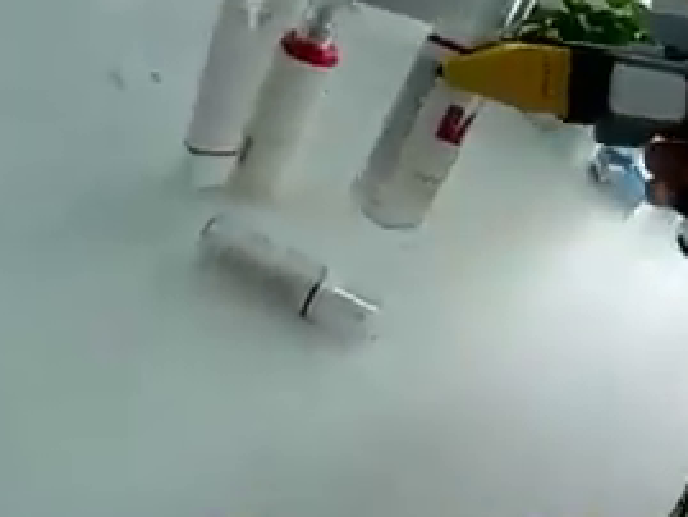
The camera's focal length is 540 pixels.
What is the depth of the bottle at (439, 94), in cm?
21.7
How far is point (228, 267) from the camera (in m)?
0.344
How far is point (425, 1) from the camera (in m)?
2.819
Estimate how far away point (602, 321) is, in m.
0.527
